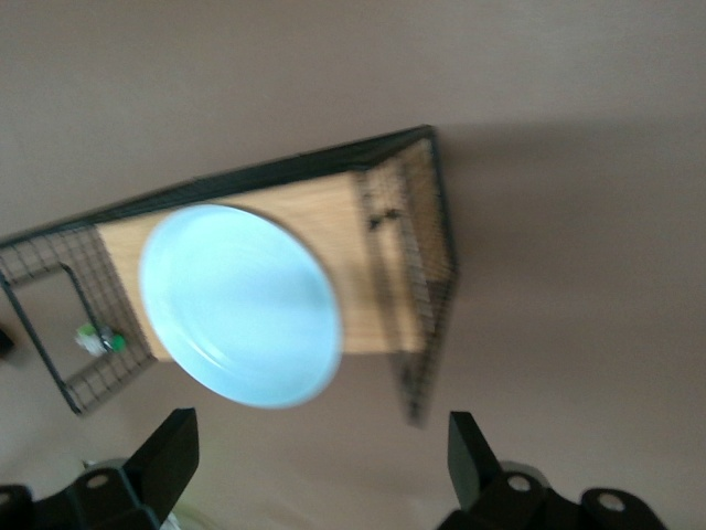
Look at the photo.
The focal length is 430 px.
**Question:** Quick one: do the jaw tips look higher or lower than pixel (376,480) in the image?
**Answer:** higher

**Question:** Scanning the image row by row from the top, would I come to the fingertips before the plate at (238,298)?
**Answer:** no

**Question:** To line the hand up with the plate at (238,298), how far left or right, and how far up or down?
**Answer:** left 0.076 meters, up 0.017 meters

